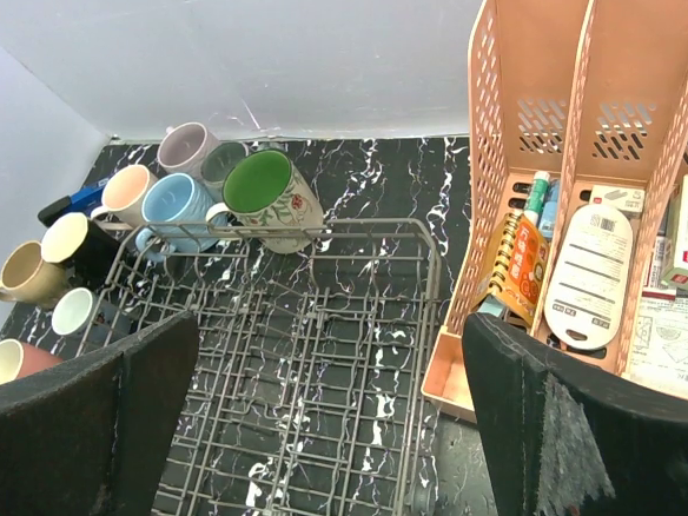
Relative to the camera, the tan cup at (25, 272) sits at a depth of 29 inches.
Between the spot at pixel (482, 319) and the rack at (319, 358), the one lying at greater depth is the rack at (319, 358).
The distance from the rack at (319, 358) to the green-lined cup at (264, 187) is 9 inches.
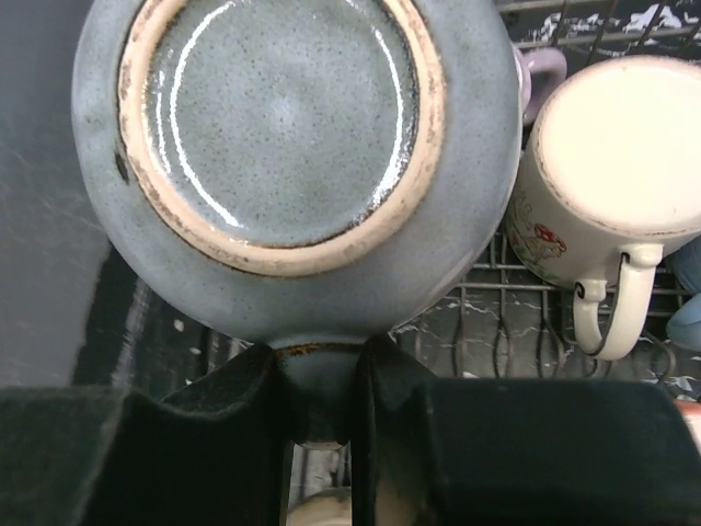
Relative to the camera, the spot at pixel (359, 186) sits at a depth of 3 inches.
Between the cream cup at (613, 164) and the spot at pixel (528, 457), the one lying at greater depth is the cream cup at (613, 164).
The distance from the spot at pixel (394, 357) to the spot at pixel (675, 396) is 11 inches.
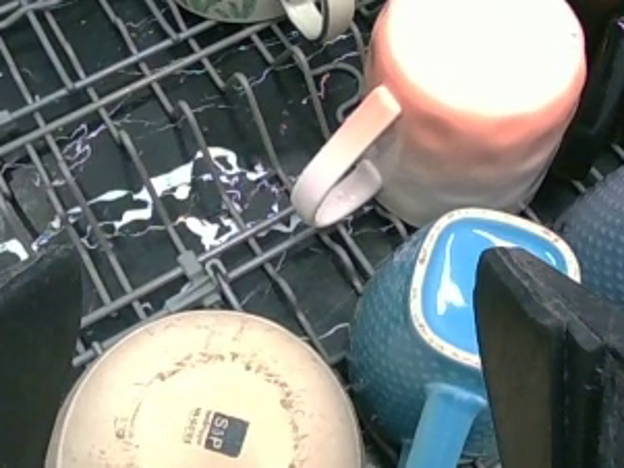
Relative to the camera, the tan cup at (202, 460) sits at a depth of 9 inches.
Between the spot at pixel (104, 1) and the spot at pixel (560, 21), the one lying at greater depth is the spot at pixel (104, 1).
The distance from the spot at pixel (125, 365) to the spot at pixel (307, 369) is 2 inches.
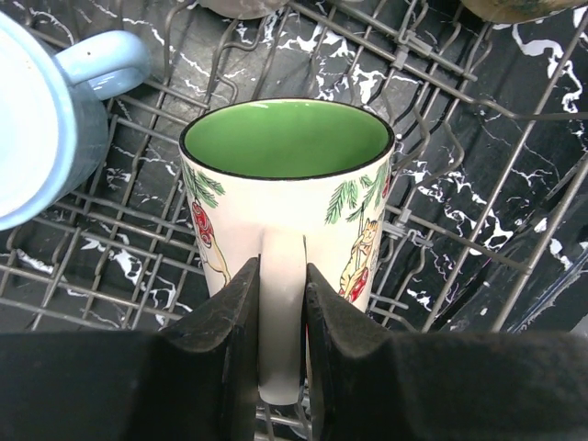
Relative to the camera, the painted cream cup at (285, 156) sits at a depth of 9 inches.
Between the spot at pixel (76, 149) and the spot at pixel (525, 152), the one lying at greater depth is the spot at pixel (525, 152).
The distance from the painted cream cup at (285, 156) to the spot at pixel (76, 149) is 4 inches.
